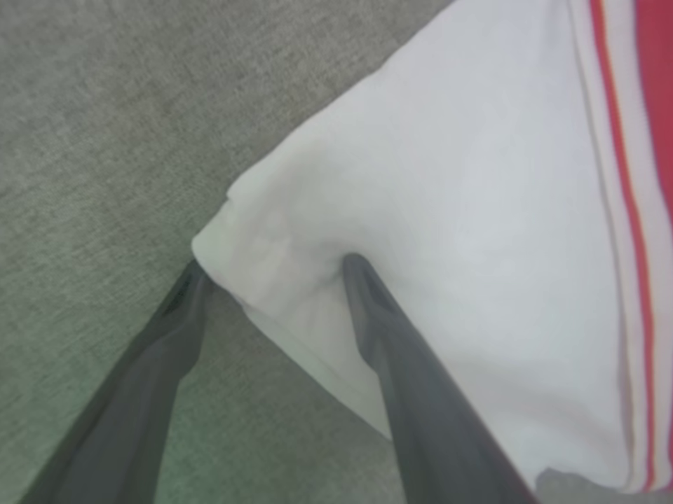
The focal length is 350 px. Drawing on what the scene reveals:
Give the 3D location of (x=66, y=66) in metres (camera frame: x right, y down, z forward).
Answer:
(-0.059, -0.041, 0.066)

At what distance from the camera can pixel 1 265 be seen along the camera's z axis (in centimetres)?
6.8

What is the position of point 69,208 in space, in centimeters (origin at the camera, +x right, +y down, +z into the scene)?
(-6.0, -1.0, 7.0)

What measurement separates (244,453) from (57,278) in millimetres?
64

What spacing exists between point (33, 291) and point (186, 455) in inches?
2.18

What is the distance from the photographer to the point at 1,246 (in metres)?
0.07

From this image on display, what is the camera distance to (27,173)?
0.220 ft

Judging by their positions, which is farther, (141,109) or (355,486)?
(355,486)

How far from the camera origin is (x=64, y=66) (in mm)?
66

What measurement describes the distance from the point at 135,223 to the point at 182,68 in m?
0.04

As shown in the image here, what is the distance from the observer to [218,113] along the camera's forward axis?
8.1cm

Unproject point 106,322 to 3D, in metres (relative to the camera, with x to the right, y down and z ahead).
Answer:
(-0.054, 0.017, 0.075)

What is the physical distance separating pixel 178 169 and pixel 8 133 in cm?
3.7

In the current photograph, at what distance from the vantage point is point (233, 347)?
0.286ft

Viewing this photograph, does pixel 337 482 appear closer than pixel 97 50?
No

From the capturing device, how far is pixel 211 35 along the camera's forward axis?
0.249 feet

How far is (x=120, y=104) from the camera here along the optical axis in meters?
0.07

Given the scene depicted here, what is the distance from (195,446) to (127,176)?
0.229 ft

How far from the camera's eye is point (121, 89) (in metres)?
0.07

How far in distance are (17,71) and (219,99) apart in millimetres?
44

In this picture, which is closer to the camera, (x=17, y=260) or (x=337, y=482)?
(x=17, y=260)
